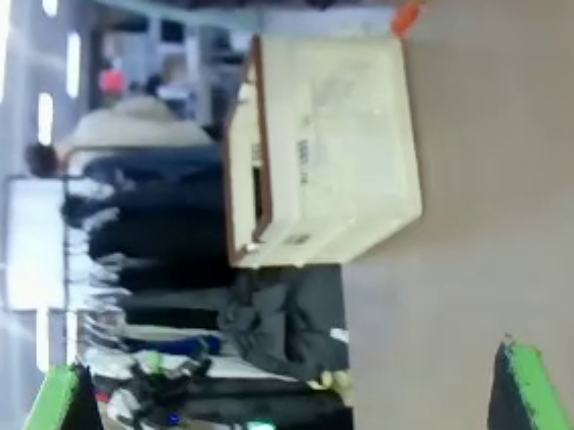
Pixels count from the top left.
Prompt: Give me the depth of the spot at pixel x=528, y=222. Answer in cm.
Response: 66.4 centimetres

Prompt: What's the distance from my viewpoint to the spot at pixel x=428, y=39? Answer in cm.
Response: 89.1 centimetres

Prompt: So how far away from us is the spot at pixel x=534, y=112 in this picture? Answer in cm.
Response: 64.4 centimetres

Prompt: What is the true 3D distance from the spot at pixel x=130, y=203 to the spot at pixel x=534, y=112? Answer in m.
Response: 1.345 metres

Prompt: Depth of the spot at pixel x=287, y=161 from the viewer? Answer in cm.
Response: 87.6 centimetres

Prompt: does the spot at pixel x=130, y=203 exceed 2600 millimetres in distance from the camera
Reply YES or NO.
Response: NO

